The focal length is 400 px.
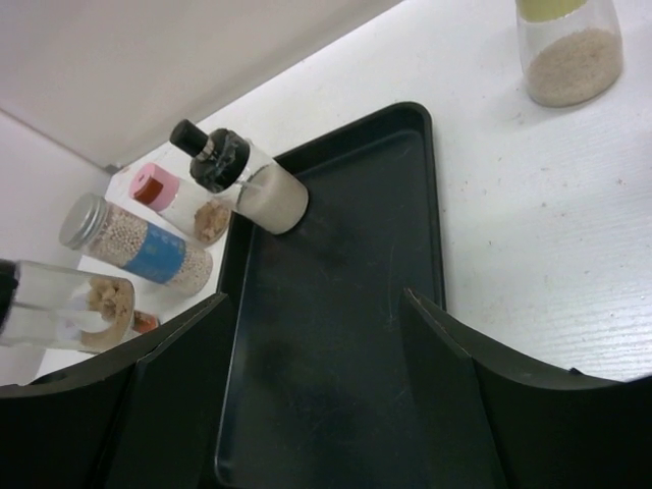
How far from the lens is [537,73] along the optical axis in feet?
0.941

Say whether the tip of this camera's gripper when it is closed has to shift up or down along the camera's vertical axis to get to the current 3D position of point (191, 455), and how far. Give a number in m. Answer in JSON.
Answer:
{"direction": "down", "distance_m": 0.034}

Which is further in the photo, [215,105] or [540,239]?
[215,105]

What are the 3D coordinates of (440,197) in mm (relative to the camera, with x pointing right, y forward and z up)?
(93, 331, 42)

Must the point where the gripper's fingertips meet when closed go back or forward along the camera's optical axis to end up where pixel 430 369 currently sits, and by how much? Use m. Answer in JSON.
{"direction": "back", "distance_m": 0.047}

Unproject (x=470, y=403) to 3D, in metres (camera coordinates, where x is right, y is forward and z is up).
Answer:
(0.026, 0.073, -0.029)

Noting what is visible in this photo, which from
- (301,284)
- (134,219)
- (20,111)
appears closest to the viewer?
(301,284)

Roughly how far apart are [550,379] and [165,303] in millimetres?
508

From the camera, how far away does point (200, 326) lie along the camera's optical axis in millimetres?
111

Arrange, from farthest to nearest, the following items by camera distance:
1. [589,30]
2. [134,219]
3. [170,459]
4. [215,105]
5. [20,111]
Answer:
1. [20,111]
2. [215,105]
3. [134,219]
4. [589,30]
5. [170,459]

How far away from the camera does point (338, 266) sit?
1.194 ft

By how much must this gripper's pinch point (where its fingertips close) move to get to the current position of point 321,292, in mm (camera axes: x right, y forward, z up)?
(-1, 215, -21)

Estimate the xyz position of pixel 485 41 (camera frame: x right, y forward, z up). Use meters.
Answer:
(0.149, 0.374, 0.195)

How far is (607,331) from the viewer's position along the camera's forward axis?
22.7 centimetres

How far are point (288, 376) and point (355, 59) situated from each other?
374 millimetres

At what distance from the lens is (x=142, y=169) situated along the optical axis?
1.479 feet

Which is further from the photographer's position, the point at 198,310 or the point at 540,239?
the point at 540,239

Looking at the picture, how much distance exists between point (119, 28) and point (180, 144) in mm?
362

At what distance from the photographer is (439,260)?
28.1 cm

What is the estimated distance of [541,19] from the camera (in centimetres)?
24.8

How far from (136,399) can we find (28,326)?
1.021 ft

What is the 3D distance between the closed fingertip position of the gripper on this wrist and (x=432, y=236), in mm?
170

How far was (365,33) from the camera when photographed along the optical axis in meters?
0.498

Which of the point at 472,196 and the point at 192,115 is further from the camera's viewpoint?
the point at 192,115

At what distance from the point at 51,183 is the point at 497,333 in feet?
2.853

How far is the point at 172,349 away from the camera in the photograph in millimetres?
92

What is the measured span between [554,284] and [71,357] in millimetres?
652
